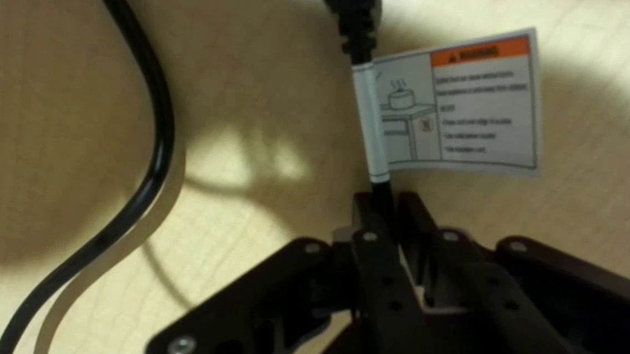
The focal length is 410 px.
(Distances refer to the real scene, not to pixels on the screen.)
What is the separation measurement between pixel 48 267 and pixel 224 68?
13.8cm

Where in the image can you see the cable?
[164,126]

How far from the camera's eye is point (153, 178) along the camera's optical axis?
0.592 feet

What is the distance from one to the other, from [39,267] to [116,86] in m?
0.11

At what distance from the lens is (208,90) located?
0.17 m

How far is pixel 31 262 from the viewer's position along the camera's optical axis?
20.6 centimetres

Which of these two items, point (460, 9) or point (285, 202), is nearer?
point (460, 9)

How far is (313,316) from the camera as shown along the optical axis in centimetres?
12.2

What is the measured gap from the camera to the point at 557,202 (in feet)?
0.55

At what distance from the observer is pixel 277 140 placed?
0.17 m

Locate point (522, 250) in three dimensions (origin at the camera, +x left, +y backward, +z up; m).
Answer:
(-0.061, -0.118, -0.022)

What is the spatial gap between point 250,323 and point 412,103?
9.7 centimetres

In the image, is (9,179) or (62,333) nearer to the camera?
(9,179)

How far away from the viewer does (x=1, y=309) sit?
21.8cm

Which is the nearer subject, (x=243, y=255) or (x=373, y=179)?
(x=373, y=179)

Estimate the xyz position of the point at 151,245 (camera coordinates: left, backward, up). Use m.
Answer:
(0.078, -0.195, -0.033)

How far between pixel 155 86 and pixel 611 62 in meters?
0.18

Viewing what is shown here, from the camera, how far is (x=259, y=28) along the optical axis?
0.525 feet
